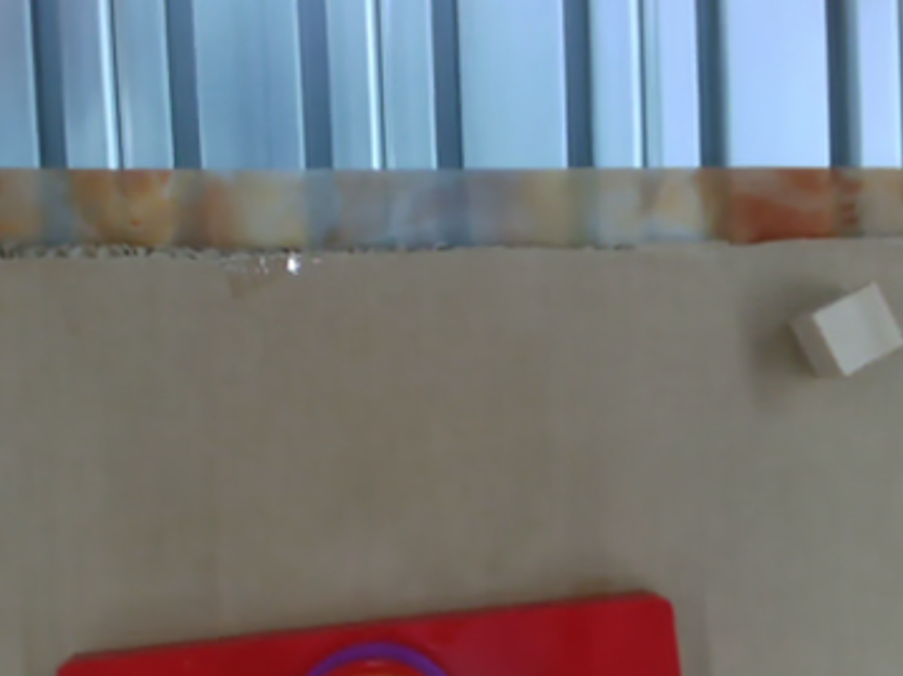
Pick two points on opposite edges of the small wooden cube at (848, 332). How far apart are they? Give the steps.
Real size ≈ 1.9 cm
Opposite edges: (833, 302), (864, 363)
Apparent size = √((864 − 833)² + (363 − 302)²) = 68 px
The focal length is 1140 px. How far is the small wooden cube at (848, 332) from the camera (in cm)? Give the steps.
Distance = focal length × real size ÷ apparent size = 1140 × 1.9 ÷ 68 = 31.9 cm
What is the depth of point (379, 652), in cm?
32.8
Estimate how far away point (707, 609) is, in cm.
34.7
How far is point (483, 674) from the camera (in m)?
0.335
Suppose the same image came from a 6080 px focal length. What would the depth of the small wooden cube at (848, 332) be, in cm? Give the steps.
Distance = focal length × real size ÷ apparent size = 6080 × 1.9 ÷ 68 = 169.9 cm
